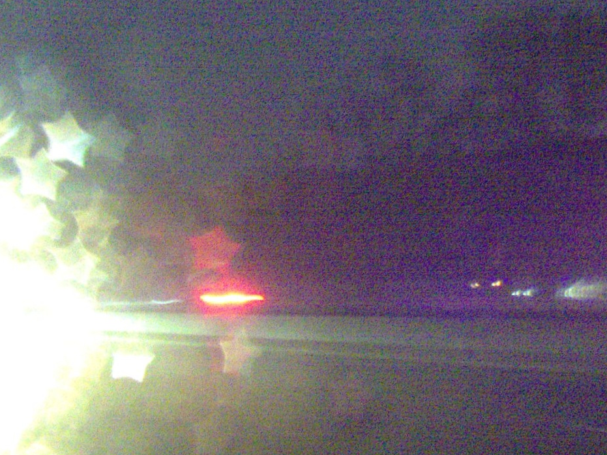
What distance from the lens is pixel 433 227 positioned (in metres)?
44.5

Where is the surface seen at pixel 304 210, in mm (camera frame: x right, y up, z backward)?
(-2, 1432, -57447)

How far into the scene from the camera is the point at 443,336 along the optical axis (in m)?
13.8

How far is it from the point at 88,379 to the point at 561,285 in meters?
30.0

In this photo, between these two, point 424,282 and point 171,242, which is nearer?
point 424,282

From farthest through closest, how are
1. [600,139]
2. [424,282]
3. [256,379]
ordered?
[600,139]
[424,282]
[256,379]

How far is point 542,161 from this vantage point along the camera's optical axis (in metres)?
46.3

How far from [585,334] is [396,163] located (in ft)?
134

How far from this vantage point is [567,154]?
45.7m

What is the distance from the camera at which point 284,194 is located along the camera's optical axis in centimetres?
5718

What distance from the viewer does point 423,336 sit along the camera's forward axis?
14.1 metres

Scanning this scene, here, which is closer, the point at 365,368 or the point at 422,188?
the point at 365,368

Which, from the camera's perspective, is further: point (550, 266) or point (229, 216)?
point (229, 216)

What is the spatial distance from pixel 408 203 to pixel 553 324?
3323cm

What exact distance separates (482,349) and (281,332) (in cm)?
532

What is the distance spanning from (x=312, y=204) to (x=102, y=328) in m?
37.1

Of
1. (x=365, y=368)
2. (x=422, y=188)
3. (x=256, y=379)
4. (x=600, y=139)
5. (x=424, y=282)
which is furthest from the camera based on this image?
(x=600, y=139)

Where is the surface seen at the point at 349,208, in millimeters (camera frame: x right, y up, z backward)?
(3581, 1373, -52641)

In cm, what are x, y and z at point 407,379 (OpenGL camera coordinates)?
(178, -255, -1116)

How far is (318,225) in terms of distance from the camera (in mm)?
54404

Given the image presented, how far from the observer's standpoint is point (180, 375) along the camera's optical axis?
12.0 metres

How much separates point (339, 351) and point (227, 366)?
10.0 feet

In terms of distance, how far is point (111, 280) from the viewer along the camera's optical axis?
67839 millimetres
